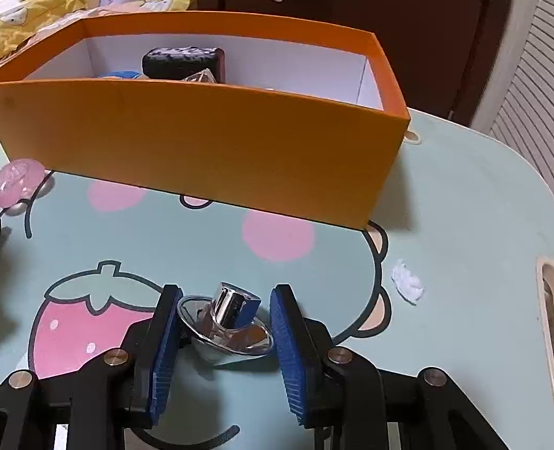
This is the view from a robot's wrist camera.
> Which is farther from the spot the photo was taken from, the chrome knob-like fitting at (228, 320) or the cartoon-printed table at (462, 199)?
the cartoon-printed table
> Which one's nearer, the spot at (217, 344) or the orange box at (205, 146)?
the spot at (217, 344)
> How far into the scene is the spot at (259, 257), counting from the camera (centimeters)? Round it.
15 cm
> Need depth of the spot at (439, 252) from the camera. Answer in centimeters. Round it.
16 cm
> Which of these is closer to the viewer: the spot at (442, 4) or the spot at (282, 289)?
the spot at (282, 289)
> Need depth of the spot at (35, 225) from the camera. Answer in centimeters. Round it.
14 cm
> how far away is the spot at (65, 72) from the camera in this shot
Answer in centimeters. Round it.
20 cm
